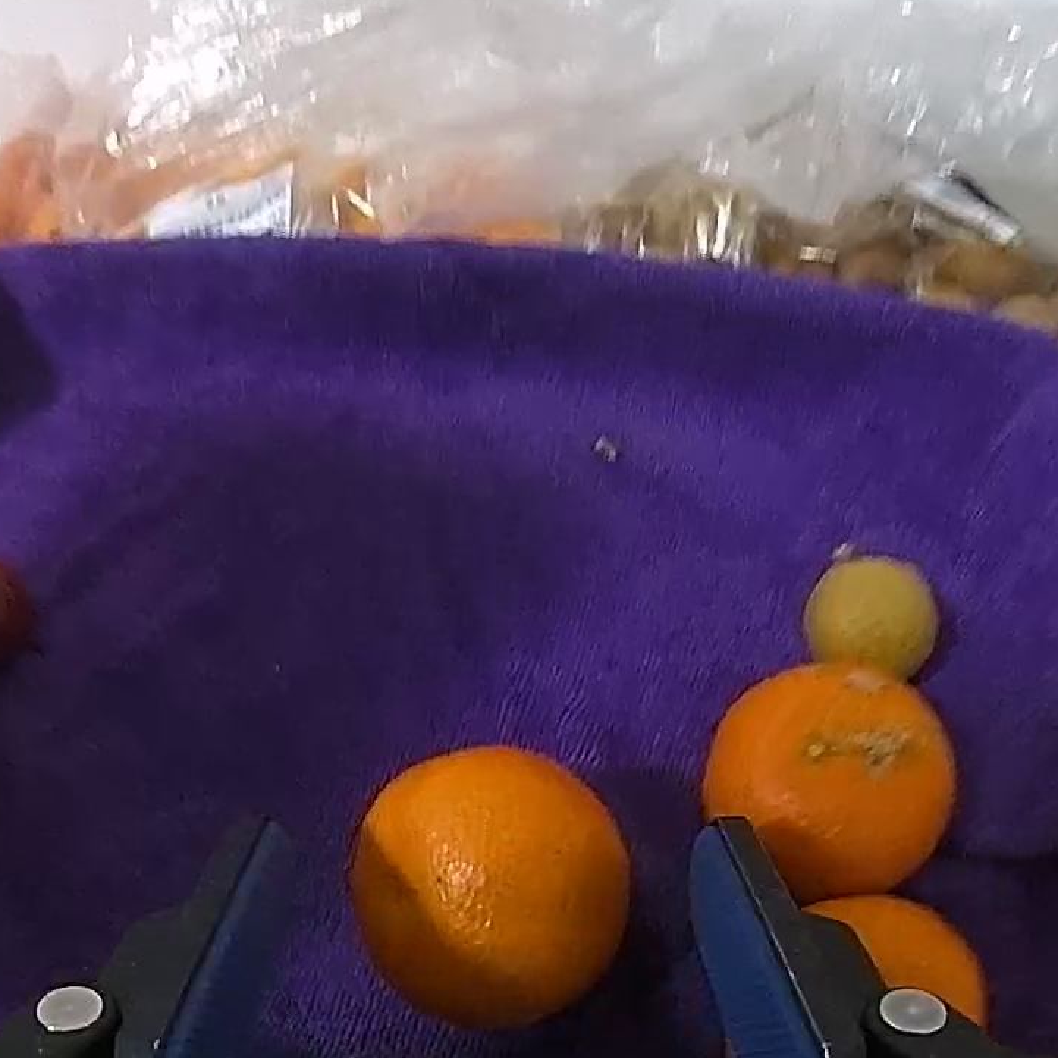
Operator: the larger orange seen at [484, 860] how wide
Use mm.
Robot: around 39 mm
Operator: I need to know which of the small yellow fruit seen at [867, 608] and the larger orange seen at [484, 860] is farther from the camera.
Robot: the small yellow fruit
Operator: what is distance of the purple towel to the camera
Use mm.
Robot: around 208 mm
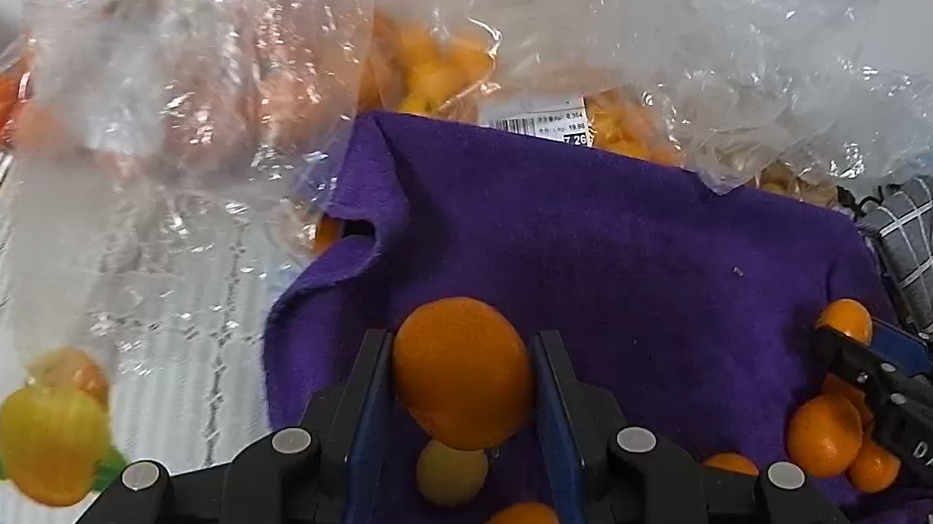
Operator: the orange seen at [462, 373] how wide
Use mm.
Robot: around 30 mm
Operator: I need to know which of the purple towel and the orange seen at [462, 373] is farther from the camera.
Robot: the purple towel
